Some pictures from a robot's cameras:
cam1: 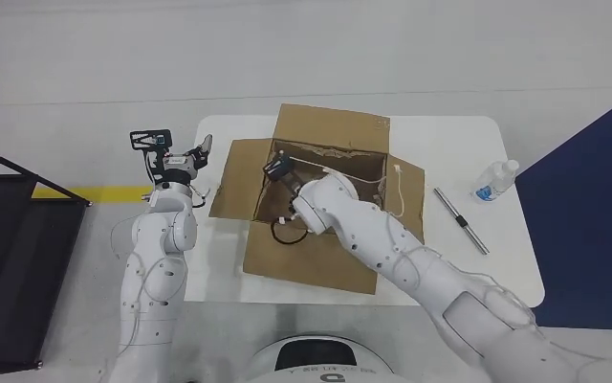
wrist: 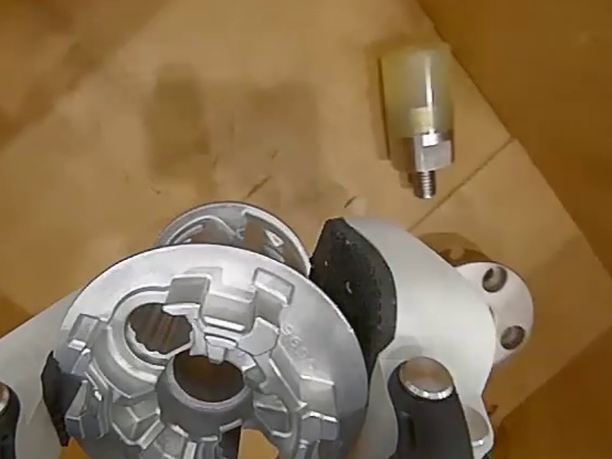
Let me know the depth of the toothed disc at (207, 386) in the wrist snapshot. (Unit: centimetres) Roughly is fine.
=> 10 centimetres from the camera.
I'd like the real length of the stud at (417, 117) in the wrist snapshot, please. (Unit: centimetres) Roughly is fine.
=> I make the stud at (417, 117) in the wrist snapshot about 6 centimetres.
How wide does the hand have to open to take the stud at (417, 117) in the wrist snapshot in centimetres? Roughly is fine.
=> It measures about 3 centimetres.
